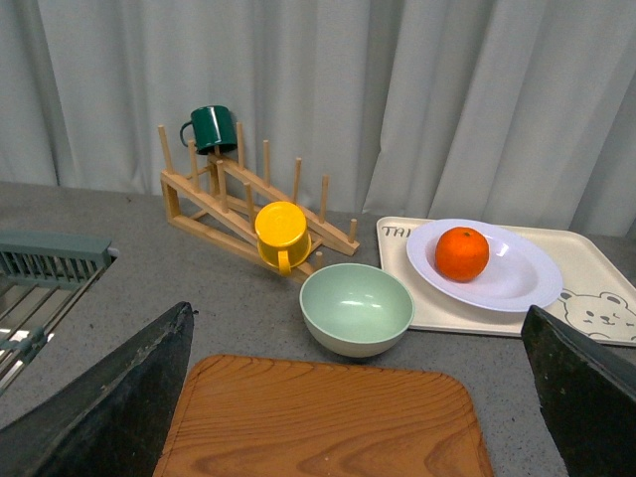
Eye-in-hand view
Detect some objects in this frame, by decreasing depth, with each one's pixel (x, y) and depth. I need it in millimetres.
wooden mug rack: [205, 187]; 737 mm
dark green mug: [212, 125]; 674 mm
white oval plate: [519, 274]; 628 mm
cream bear tray: [595, 299]; 591 mm
orange fruit: [462, 253]; 558 mm
light green bowl: [353, 310]; 526 mm
yellow mug: [281, 230]; 513 mm
brown wooden board: [235, 415]; 390 mm

